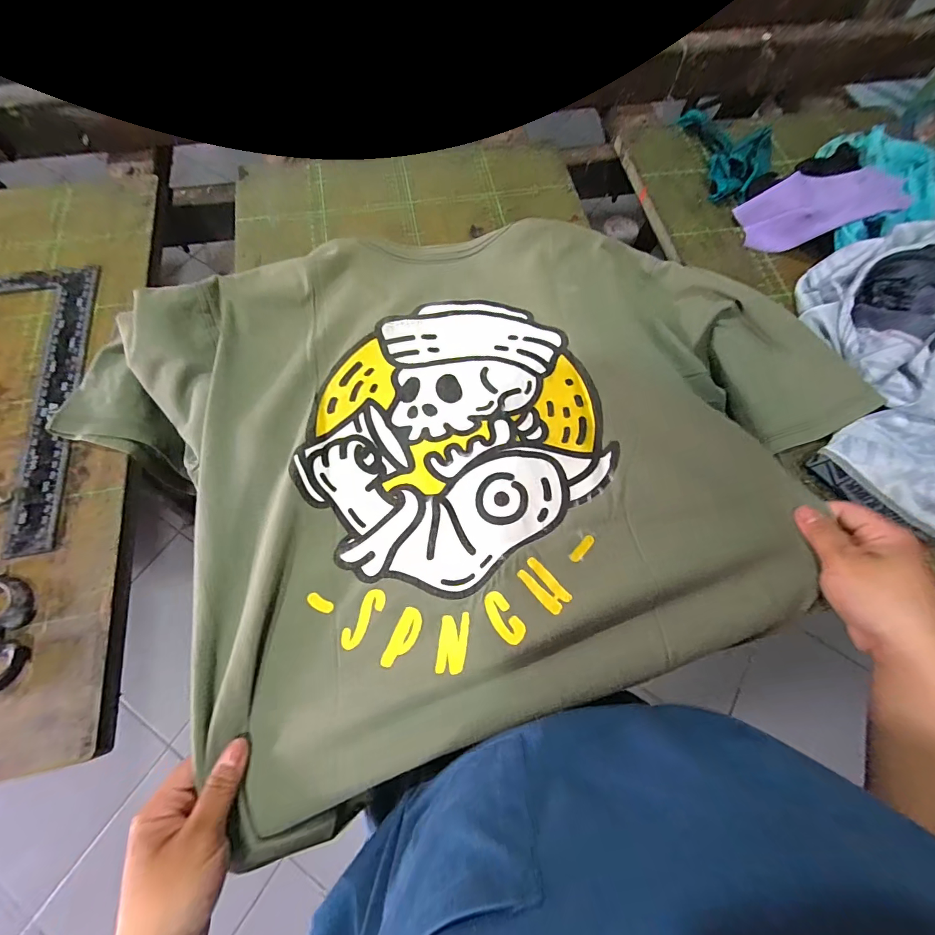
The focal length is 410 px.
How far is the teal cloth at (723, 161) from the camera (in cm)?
49.3
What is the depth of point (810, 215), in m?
0.413
